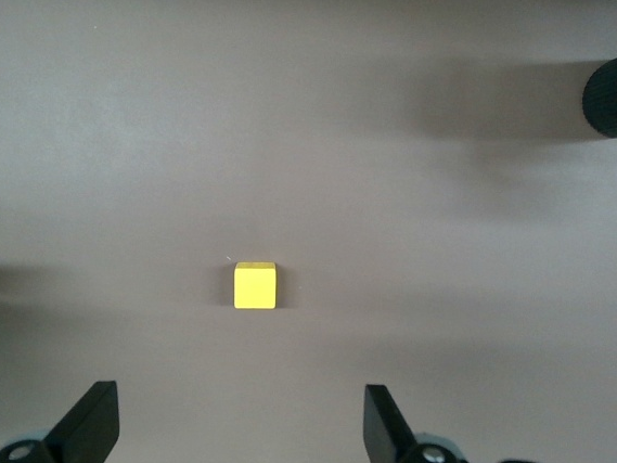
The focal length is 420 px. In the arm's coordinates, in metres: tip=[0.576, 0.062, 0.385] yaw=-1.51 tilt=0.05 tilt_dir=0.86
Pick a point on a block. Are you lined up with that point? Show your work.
Block: at (255, 285)
Spot straight below the gripper: (270, 267)
Gap right in the image ≈ -0.018 m
Gap up in the image ≈ -0.021 m
Image right, in the arm's axes = (cos(yaw), sin(yaw)) = (cos(-1.51), sin(-1.51)) = (0.061, -0.998)
Image up, in the arm's axes = (-sin(yaw), cos(yaw)) = (0.998, 0.061)
Move = gap right * image right + gap up * image up = -0.018 * (0.061, -0.998) + (-0.021) * (0.998, 0.061) = (-0.022, 0.017) m
New position = tip + move = (0.576, 0.062) + (-0.022, 0.017) = (0.554, 0.079) m
Distance to move = sqrt((-0.022)^2 + 0.017^2) = 0.028 m
Lined up (within 0.02 m)? 0.028 >= 0.02, so no
